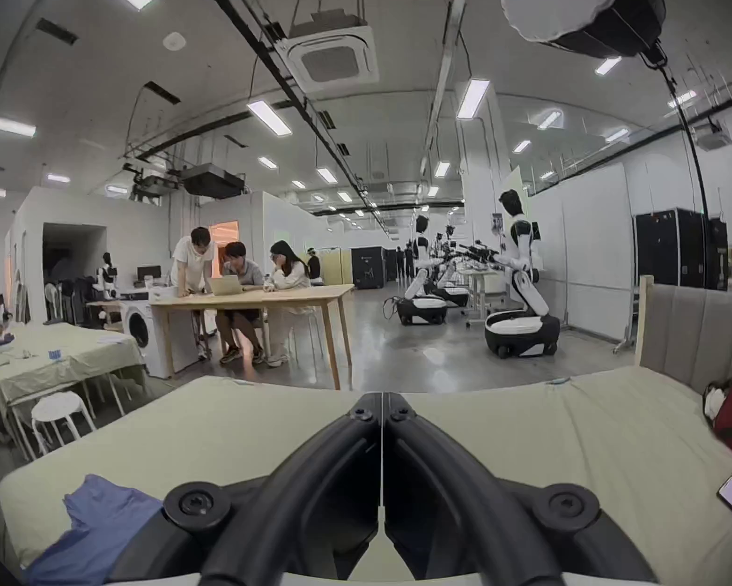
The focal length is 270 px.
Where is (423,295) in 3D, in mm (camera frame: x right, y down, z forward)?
(850, 45, 3902)

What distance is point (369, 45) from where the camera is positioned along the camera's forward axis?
2.008m

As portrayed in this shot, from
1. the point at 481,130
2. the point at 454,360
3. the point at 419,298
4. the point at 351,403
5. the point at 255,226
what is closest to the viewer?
the point at 351,403

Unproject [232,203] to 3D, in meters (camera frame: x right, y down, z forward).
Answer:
(-3.786, -2.436, 6.608)

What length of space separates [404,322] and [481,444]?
10.575 feet

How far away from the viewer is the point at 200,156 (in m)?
5.788

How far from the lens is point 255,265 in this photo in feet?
8.948

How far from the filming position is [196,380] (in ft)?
3.541

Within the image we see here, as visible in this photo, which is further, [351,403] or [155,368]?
[155,368]

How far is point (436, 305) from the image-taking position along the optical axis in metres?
3.660

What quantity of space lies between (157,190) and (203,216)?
5.389 ft

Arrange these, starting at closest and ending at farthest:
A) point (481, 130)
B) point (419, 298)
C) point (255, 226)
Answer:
point (419, 298) < point (481, 130) < point (255, 226)

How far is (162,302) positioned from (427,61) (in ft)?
19.382

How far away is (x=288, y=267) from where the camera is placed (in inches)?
98.02

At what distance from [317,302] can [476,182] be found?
5131 millimetres

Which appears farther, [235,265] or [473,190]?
[473,190]

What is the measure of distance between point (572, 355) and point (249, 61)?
6172mm

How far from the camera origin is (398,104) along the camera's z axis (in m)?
5.550

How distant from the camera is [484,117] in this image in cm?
490.4

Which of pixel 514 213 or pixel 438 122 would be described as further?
pixel 438 122

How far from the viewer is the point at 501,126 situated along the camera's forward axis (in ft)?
15.858

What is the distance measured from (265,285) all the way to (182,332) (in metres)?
1.043

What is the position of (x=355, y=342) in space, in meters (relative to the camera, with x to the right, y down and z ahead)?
(-0.137, 0.619, 3.279)
